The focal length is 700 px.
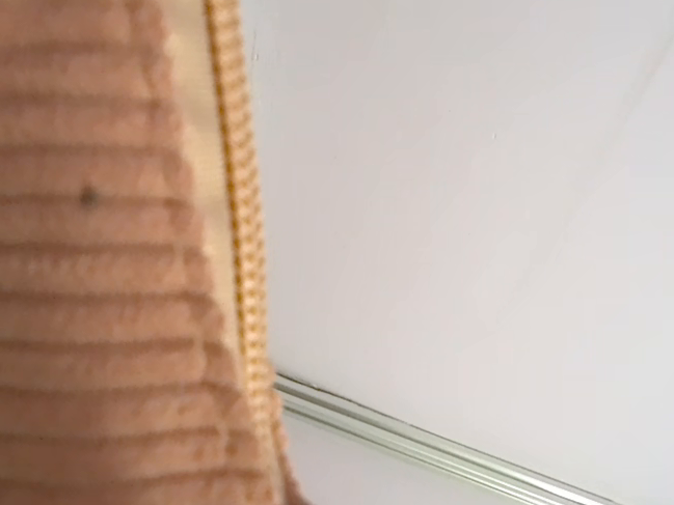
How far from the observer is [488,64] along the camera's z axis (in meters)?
0.539

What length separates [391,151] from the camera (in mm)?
604

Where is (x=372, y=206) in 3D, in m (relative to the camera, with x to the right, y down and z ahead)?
(0.026, -0.034, 0.643)

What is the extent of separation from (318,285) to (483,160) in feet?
0.713

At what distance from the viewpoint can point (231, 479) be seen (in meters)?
0.066

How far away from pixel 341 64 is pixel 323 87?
0.024 m

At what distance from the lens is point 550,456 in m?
0.792

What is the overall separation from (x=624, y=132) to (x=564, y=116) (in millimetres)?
41

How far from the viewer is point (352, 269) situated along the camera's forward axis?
0.699 meters

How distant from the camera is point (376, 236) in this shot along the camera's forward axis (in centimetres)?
66.5

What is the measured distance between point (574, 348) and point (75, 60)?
681mm

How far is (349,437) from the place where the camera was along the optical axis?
0.830m

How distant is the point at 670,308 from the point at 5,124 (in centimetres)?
64.9

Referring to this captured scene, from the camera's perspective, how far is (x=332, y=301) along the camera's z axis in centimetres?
73.3

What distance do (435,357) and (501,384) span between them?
0.069 metres

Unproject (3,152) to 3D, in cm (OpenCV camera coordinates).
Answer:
(-2.6, -0.7, 5.2)

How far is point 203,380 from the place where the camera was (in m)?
0.064

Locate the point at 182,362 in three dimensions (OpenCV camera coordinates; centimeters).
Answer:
(-1.5, 1.0, 6.3)
